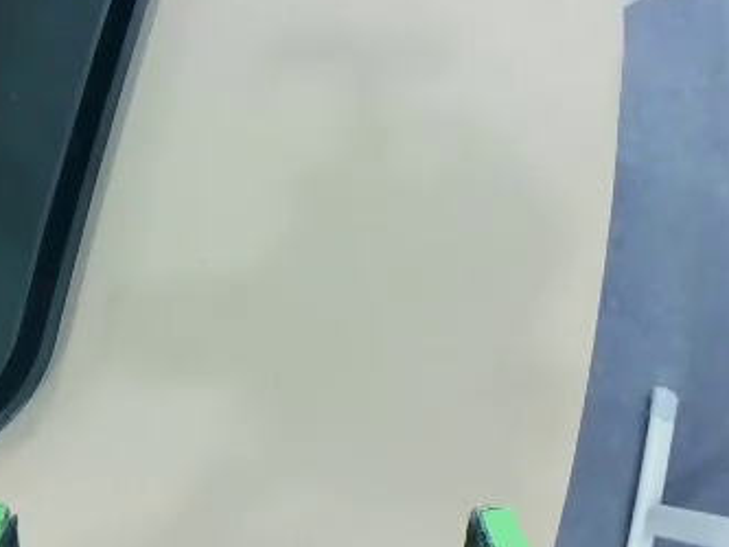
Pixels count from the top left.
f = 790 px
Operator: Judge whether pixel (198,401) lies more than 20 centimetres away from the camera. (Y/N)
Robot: Y
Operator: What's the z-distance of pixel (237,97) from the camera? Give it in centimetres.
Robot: approx. 31.7 centimetres
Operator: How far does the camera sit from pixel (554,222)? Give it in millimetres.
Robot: approx. 370 millimetres
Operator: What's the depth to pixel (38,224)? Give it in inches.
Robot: approx. 10.9 inches
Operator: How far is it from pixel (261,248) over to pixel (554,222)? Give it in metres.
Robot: approx. 0.144 metres
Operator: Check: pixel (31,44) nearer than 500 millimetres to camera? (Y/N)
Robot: Y
